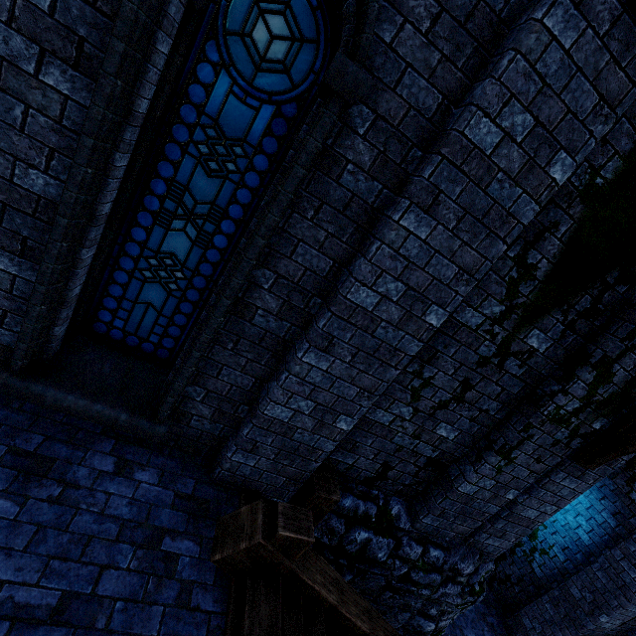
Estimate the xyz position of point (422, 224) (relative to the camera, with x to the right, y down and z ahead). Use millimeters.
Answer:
(845, -757, 2564)

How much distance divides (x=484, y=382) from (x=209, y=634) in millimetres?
3595

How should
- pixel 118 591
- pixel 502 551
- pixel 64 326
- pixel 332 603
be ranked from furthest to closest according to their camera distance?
pixel 502 551
pixel 332 603
pixel 64 326
pixel 118 591

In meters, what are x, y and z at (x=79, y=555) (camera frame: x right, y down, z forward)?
(-1.89, 1.87, 2.52)

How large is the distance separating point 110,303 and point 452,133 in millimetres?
3511

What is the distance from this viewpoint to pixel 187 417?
3541 mm

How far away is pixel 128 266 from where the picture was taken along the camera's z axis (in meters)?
3.17

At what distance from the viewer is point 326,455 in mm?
3680

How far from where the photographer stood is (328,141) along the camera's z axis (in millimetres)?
2480

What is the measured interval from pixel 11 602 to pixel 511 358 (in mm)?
4787

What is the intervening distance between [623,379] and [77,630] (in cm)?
553

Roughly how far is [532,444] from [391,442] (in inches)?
68.3

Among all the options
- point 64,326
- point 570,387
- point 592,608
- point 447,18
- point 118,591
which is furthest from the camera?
point 592,608

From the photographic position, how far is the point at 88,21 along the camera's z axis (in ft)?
6.66

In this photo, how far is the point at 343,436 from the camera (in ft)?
11.8

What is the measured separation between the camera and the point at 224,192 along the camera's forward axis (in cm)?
297

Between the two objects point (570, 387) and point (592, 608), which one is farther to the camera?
point (592, 608)

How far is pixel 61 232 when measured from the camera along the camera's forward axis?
231 cm

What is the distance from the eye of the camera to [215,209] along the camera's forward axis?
3.02 meters

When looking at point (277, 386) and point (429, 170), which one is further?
point (277, 386)

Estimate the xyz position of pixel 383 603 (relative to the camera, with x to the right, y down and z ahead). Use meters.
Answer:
(0.96, 4.20, 4.68)

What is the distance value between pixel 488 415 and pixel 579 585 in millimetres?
7142

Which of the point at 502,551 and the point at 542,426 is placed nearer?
the point at 542,426
